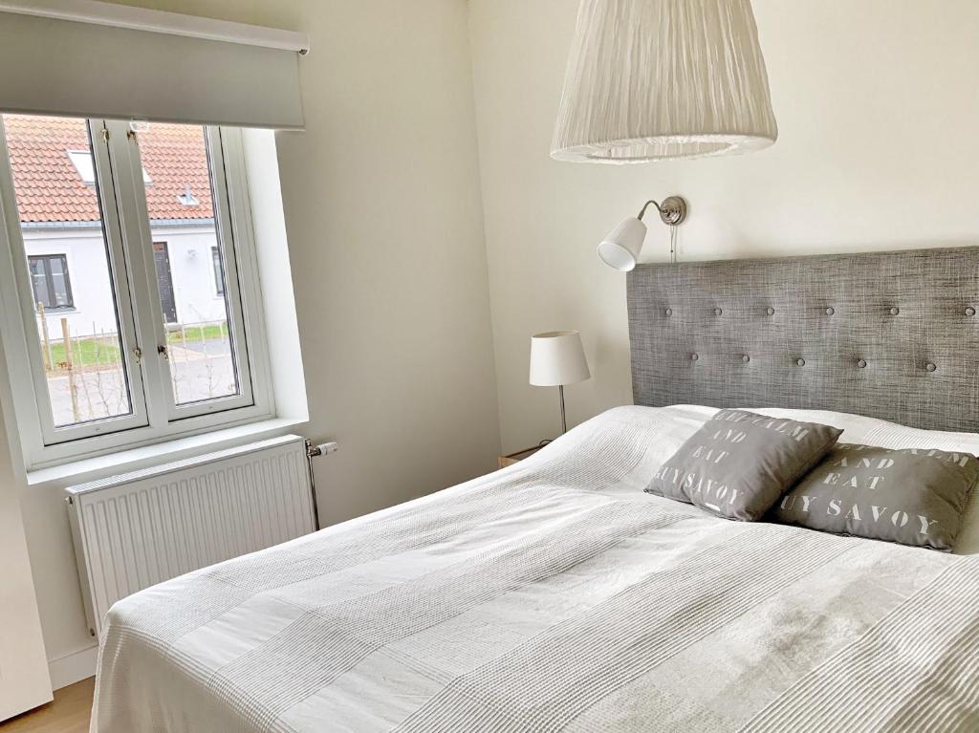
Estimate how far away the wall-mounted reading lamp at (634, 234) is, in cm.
263.9
